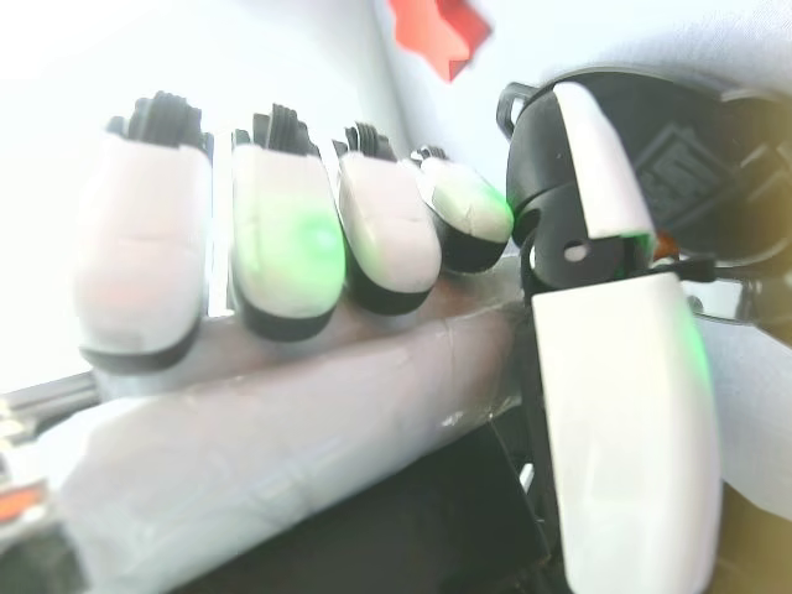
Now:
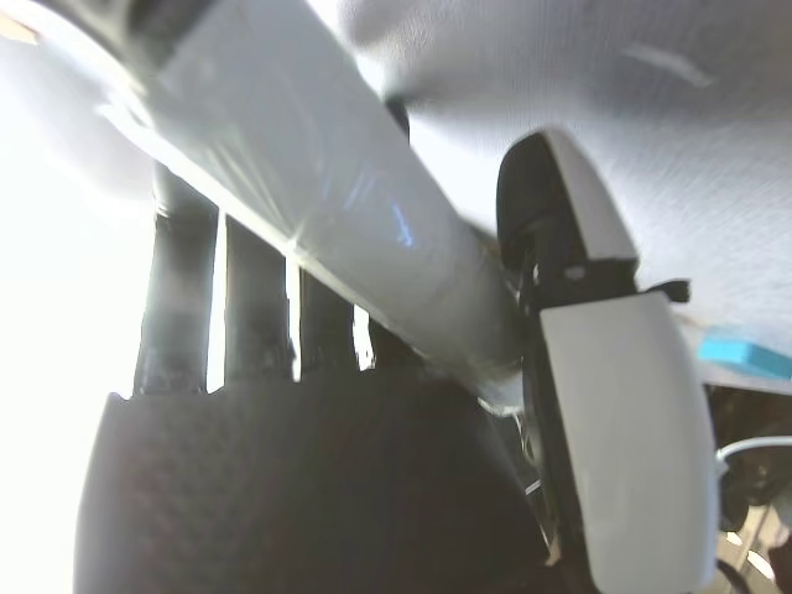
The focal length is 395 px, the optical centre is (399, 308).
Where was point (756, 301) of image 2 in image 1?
out of view
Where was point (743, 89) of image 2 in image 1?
out of view
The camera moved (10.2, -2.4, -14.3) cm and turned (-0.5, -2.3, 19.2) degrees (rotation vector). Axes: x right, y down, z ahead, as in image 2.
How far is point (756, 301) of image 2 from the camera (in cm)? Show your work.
Match in image 1: out of view, so can't triangulate
Depth ≈ 18.5 cm
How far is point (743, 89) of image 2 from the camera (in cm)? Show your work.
Match in image 1: out of view, so can't triangulate
Depth ≈ 8.3 cm
